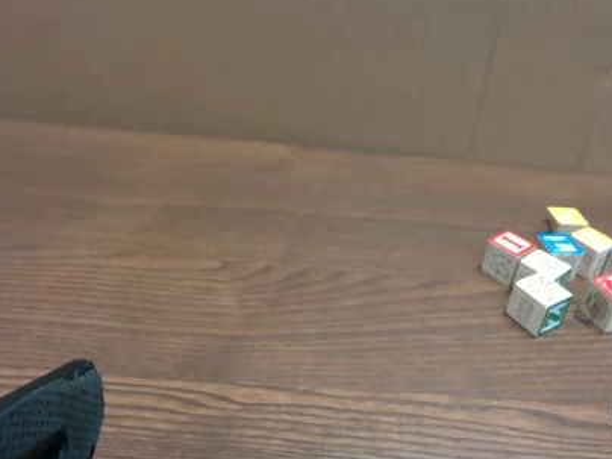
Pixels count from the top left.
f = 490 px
Q: Along the gripper's pointing direction, how far is the fingertip plane from the pale whitish block near [538, 305], in cm? A rough figure will do.
A: 21 cm
Q: How far does the pale whitish block near [538, 305] sit to either side of the jaws, in cm? A rough figure will do.
A: Right: 13 cm
